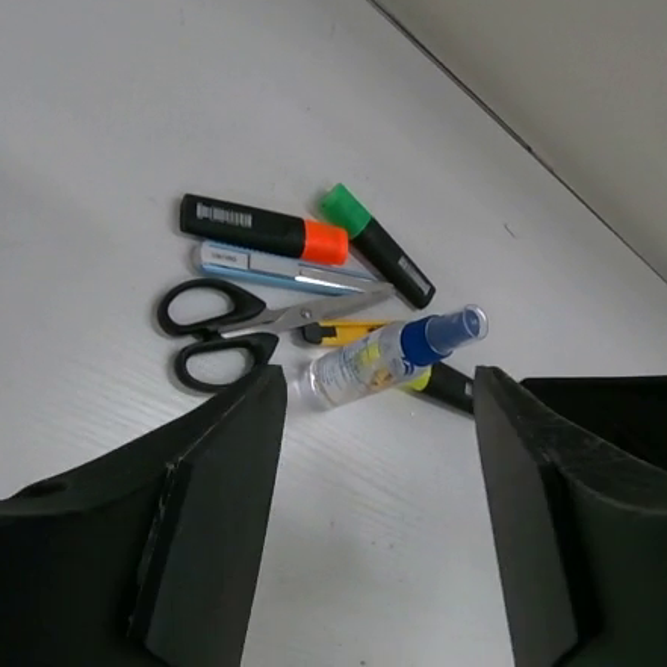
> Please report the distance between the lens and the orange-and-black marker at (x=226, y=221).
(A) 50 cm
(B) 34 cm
B
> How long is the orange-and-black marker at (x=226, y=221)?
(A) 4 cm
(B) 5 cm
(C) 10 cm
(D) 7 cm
C
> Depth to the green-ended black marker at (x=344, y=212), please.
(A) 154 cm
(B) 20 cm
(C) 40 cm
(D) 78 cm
C
